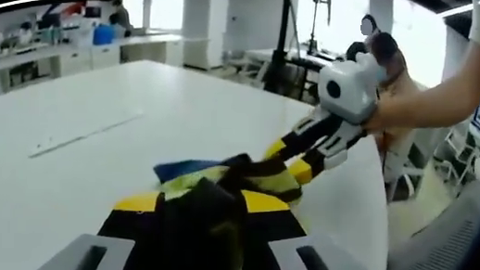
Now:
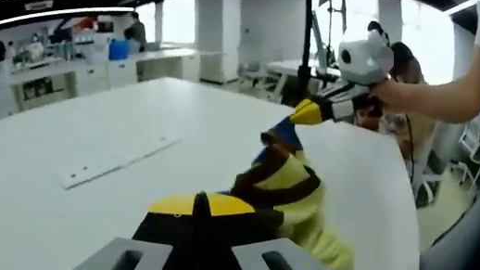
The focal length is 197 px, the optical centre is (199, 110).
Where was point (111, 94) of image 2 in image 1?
[90, 75]
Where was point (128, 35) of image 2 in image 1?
[113, 21]
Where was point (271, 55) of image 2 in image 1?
[255, 43]
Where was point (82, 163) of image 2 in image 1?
[50, 134]
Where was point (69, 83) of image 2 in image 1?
[54, 68]
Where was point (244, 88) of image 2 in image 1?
[227, 75]
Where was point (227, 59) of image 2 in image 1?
[212, 46]
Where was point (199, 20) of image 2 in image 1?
[187, 7]
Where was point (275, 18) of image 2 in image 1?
[263, 7]
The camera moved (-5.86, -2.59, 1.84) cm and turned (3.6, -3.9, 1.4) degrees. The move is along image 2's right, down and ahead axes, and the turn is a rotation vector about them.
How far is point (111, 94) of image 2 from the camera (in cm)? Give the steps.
Same point in image 1: (90, 75)
Lens distortion: too large to triangulate
Depth ≈ 84.4 cm
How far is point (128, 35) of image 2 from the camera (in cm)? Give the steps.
Same point in image 1: (113, 21)
Lens distortion: too large to triangulate
Depth ≈ 357.0 cm
